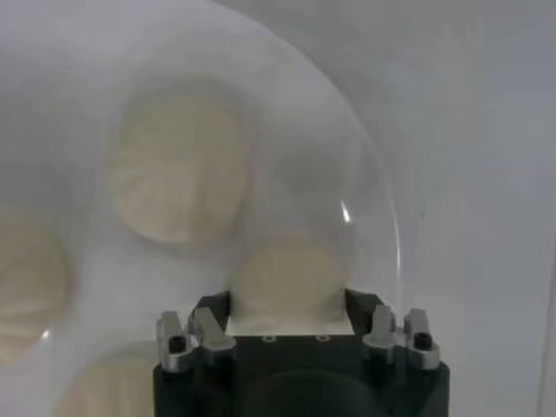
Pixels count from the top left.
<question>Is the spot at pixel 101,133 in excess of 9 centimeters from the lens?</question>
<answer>yes</answer>
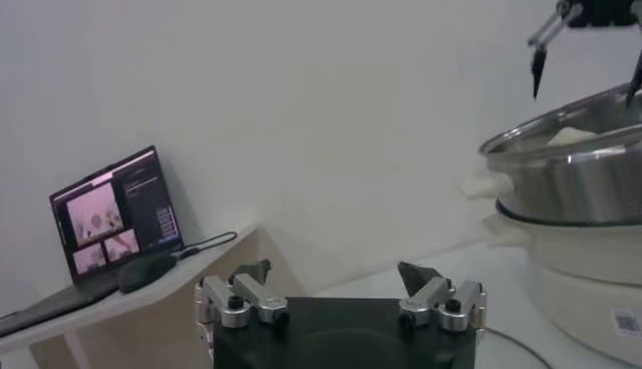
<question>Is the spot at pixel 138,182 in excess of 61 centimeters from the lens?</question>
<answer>yes</answer>
